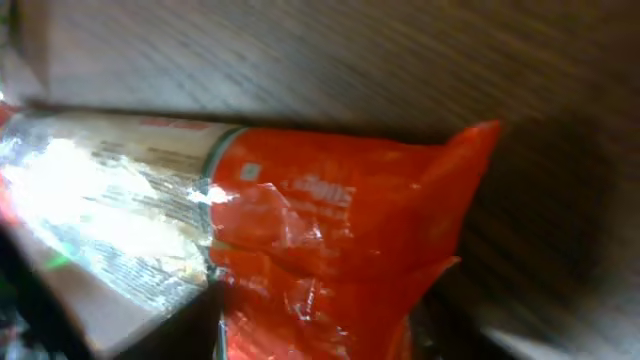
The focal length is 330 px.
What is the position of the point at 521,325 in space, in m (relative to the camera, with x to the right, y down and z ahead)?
(0.053, 0.038, 0.083)

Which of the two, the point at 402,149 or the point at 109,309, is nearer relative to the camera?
the point at 402,149

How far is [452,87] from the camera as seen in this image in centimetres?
7.6

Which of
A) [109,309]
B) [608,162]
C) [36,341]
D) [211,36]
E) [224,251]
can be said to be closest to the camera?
[608,162]

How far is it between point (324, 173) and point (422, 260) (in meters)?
0.029

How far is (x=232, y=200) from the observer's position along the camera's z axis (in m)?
0.083

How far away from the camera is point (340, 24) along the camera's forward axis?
87mm

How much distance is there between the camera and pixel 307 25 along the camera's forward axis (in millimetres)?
93

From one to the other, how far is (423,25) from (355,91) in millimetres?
23

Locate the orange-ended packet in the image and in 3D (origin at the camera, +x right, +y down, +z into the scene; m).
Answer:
[330,249], at (0.003, 0.015, 0.068)

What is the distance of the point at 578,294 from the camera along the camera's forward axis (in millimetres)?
74

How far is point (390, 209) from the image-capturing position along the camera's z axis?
65 mm

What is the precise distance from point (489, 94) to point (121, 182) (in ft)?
0.384

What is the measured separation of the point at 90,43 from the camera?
0.160 metres

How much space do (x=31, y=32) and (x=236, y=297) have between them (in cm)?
21.9

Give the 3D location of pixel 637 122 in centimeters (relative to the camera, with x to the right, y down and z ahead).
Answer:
(6.1, -1.1, 6.1)

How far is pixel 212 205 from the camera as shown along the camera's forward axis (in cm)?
8.7

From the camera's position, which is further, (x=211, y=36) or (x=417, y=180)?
(x=211, y=36)
